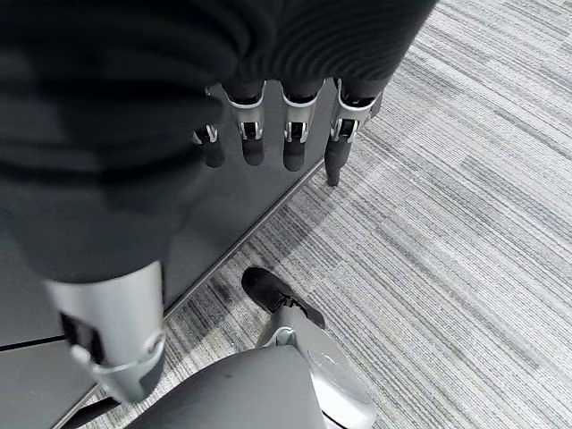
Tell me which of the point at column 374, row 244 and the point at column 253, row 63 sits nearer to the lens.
point at column 253, row 63

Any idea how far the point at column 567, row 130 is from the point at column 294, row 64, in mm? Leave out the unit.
767

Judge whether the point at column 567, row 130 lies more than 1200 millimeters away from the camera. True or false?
False.

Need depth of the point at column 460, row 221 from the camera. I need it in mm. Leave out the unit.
550

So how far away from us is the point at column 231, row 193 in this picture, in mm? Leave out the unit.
273

